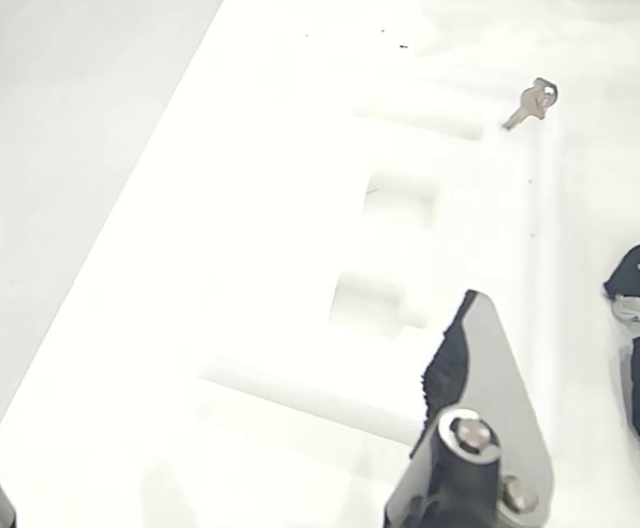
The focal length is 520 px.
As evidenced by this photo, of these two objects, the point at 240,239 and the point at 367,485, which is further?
the point at 240,239

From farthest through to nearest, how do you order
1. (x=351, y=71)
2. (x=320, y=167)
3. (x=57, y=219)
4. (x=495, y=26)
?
(x=57, y=219) > (x=495, y=26) > (x=351, y=71) > (x=320, y=167)

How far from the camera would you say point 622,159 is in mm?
477

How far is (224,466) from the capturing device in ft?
0.95

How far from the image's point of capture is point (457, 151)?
0.41 metres

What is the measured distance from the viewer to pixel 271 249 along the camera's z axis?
34.9 cm

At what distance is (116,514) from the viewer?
0.875 feet

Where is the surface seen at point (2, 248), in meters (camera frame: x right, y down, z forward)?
(-0.703, -0.036, 1.030)

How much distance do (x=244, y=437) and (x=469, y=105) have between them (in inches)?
12.41

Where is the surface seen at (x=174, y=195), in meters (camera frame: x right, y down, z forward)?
(-0.112, -0.054, 0.391)

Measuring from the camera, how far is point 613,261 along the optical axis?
41.3cm

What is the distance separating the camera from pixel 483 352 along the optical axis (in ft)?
0.36

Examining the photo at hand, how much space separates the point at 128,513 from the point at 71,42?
5.225ft

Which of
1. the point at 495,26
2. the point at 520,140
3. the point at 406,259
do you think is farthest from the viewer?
the point at 495,26

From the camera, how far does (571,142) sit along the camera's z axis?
48.2 cm

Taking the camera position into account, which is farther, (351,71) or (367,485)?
(351,71)

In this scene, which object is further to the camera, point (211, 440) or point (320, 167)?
point (320, 167)

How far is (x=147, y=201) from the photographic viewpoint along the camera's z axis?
1.266 feet

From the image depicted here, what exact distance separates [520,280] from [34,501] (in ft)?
1.14

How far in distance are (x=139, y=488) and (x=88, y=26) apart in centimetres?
164.8

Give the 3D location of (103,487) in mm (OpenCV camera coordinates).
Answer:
(-121, 129, 273)

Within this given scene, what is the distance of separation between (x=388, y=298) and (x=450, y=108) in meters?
0.19

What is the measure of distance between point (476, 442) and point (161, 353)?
262mm
